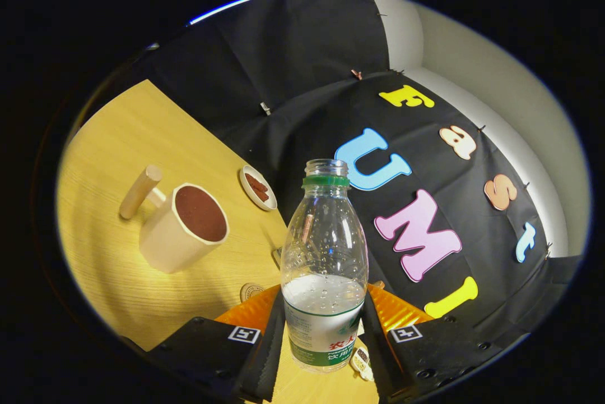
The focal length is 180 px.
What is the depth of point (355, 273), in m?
0.10
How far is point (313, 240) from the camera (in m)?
0.10
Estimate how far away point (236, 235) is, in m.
0.39
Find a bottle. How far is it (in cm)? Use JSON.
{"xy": [324, 264], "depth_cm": 10.0}
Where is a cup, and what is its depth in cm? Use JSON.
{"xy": [184, 227], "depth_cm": 13.3}
